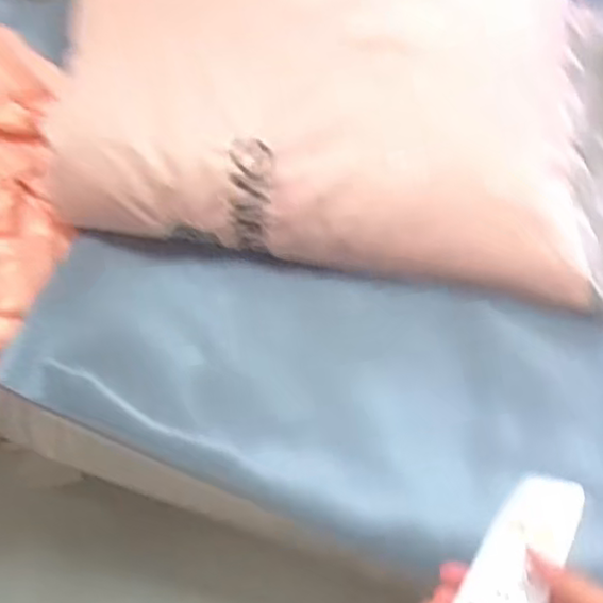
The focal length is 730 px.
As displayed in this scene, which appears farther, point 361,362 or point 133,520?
point 133,520

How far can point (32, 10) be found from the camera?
111.8 centimetres

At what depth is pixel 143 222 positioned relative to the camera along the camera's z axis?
88.7cm

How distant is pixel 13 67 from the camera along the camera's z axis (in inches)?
38.57

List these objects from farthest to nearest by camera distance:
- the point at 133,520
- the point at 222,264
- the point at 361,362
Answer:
the point at 133,520, the point at 222,264, the point at 361,362

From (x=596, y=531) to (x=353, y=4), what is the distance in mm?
671

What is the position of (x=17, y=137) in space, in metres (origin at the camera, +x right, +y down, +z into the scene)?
(-0.316, -0.179, 0.921)

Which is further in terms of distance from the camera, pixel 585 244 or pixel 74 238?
pixel 74 238

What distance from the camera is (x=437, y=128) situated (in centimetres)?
88.6

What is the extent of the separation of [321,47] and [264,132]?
13.1cm

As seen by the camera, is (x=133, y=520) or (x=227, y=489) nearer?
(x=227, y=489)

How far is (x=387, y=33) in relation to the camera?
915 mm

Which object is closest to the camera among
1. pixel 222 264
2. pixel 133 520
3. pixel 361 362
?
pixel 361 362

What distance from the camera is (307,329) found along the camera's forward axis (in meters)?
0.870

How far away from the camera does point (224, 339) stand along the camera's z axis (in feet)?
2.911

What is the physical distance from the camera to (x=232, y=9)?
925 mm

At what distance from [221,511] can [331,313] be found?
26.1 cm

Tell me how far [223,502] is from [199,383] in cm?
14.0

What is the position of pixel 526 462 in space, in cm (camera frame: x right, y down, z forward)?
(23.0, 16.4, 71.0)

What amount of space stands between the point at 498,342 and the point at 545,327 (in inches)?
2.16

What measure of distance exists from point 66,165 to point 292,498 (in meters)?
0.440

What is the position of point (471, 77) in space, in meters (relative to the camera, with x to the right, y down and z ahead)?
(0.209, -0.268, 0.905)

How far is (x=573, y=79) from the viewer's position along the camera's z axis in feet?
3.123
